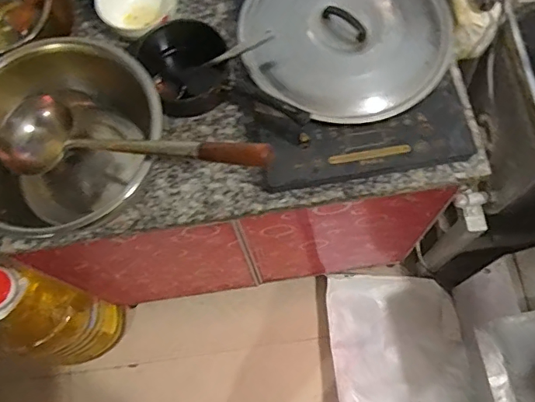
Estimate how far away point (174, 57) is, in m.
0.762
